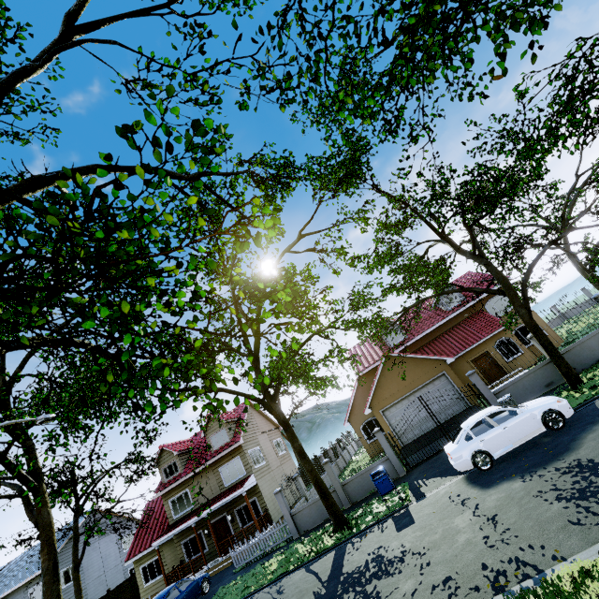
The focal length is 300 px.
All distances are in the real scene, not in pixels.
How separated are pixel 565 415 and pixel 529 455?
205 centimetres

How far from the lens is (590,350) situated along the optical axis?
14688mm

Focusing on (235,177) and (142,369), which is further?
(235,177)

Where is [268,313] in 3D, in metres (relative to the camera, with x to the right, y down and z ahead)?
(-0.49, 0.21, 4.69)

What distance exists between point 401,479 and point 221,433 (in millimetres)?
14469

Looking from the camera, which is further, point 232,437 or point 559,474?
point 232,437

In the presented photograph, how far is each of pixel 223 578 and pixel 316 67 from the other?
936 inches

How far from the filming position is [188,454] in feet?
83.8

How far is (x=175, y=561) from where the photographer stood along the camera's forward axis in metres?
23.1

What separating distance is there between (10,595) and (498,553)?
4278 centimetres

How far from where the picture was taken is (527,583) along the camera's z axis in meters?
5.20

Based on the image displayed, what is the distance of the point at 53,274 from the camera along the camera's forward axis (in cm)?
355

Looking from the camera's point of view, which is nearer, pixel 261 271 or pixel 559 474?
pixel 559 474

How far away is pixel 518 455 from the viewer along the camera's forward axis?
10141 mm

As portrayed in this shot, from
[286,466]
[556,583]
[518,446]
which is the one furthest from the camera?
[286,466]

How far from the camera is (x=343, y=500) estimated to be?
1598 centimetres

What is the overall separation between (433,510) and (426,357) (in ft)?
38.4

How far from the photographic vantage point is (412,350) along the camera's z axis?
26.7 metres

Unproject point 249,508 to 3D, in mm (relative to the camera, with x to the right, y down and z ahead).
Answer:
(-3328, 13903, 19906)

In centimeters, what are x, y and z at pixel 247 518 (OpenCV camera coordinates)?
(-374, 1579, 2155)

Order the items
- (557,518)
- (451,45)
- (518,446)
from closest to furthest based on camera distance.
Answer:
(451,45) → (557,518) → (518,446)

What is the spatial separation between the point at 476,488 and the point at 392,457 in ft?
21.8

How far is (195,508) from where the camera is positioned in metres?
22.9
